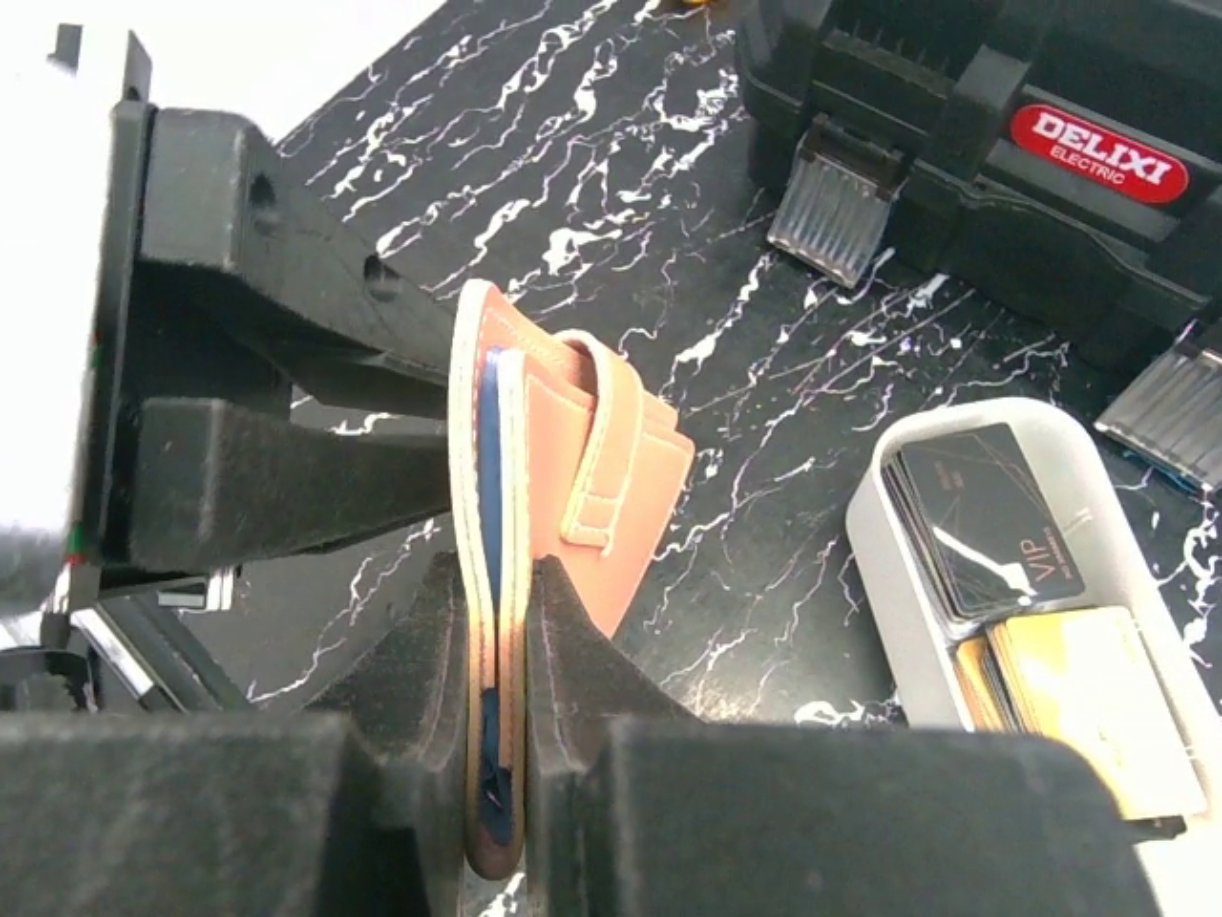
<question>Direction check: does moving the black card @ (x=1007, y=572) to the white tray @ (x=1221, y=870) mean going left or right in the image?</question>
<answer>right</answer>
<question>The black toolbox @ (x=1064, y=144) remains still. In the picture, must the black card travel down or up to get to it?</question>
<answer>up</answer>
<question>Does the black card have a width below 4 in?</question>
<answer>yes</answer>
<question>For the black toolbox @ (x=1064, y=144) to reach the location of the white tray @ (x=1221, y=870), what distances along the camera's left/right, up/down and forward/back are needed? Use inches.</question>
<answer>right 1.2 in; down 12.7 in; back 2.0 in</answer>
